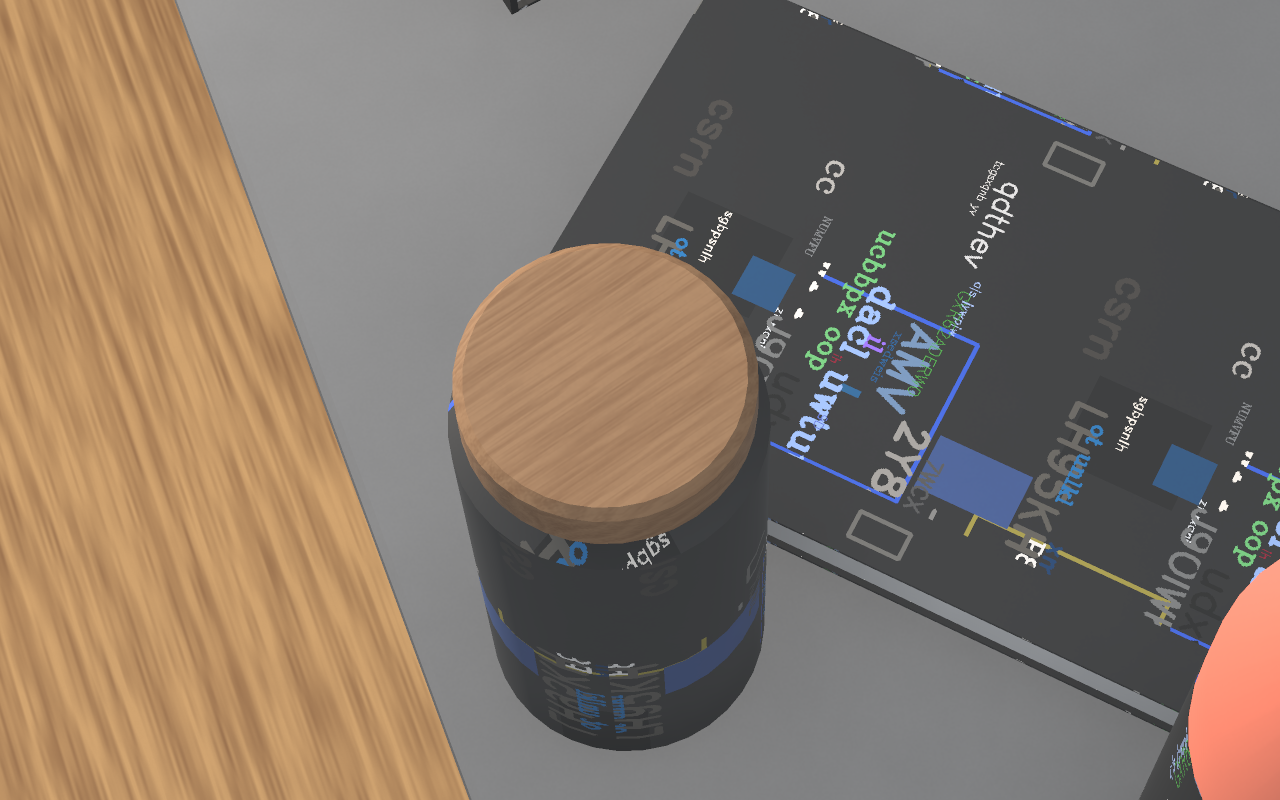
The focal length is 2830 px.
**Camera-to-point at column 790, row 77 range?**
Roughly 69.3 cm from the viewpoint.

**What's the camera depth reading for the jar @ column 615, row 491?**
I'd say 51.5 cm.

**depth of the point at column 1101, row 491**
That's 64.6 cm.

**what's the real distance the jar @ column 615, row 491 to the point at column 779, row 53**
Somewhere around 21.1 cm.

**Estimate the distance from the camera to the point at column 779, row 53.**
69.6 cm, roughly.

